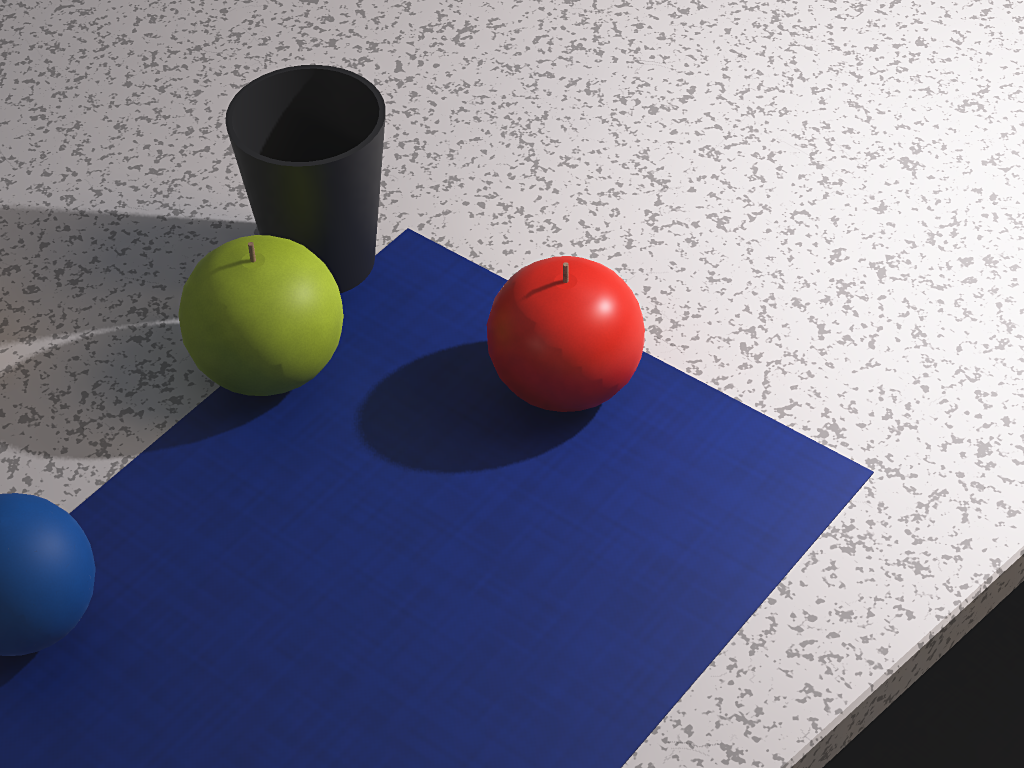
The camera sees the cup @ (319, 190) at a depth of 37 in.
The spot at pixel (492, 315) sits 36 in from the camera.
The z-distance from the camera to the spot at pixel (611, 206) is 41 in.
